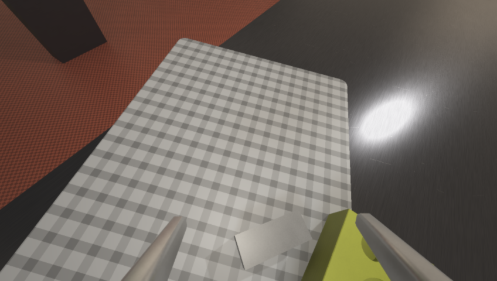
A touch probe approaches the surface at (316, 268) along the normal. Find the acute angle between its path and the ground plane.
0 degrees
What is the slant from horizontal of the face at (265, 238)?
0 degrees
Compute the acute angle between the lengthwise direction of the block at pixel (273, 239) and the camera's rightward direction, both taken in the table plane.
20 degrees
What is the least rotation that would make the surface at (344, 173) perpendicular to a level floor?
90 degrees
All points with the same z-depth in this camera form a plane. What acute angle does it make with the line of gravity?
60 degrees
